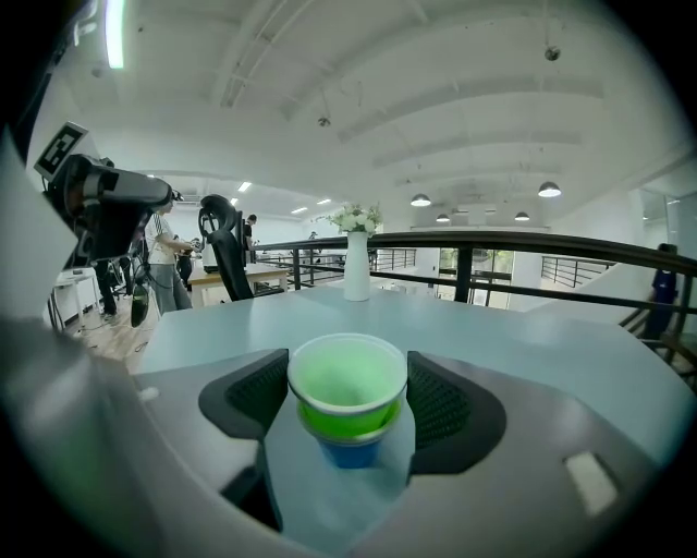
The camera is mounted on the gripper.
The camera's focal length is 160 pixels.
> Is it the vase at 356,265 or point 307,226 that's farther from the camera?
point 307,226
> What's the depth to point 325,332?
36 cm
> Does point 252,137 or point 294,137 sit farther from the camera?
point 294,137
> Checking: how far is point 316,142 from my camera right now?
317 cm
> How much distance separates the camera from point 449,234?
68 cm
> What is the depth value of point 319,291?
70 cm
